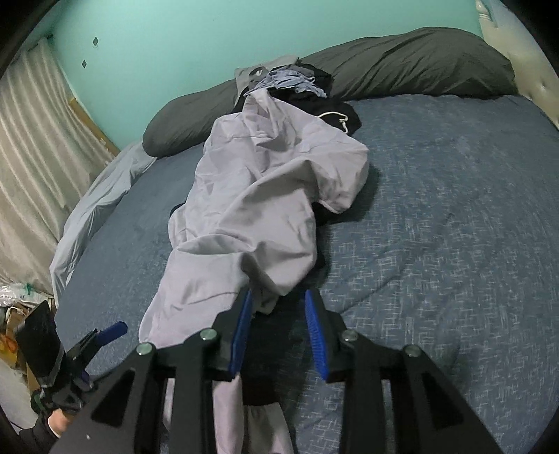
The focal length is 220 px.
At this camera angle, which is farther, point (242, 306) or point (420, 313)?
point (420, 313)

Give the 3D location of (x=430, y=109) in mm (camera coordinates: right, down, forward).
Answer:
(437, -375, 413)

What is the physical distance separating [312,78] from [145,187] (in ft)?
2.784

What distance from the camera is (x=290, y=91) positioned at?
497 millimetres

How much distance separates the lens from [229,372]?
6.4 centimetres

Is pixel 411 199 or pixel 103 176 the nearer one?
pixel 411 199

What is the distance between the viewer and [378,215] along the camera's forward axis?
294 millimetres

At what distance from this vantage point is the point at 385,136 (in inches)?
16.30

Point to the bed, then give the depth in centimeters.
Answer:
(436,216), 24.7 centimeters

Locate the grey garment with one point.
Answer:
[259, 196]

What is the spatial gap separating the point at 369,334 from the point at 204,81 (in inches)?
51.08

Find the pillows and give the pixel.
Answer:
(412, 66)

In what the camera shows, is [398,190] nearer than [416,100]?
Yes

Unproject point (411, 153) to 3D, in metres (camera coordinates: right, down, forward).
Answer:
(0.267, -0.172, 0.344)

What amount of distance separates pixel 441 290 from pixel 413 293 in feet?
0.122

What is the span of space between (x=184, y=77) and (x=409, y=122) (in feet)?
3.837

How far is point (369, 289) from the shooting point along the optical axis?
0.768 ft

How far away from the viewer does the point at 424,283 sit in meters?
0.206

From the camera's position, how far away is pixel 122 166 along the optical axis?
1.068m

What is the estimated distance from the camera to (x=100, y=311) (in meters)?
0.419
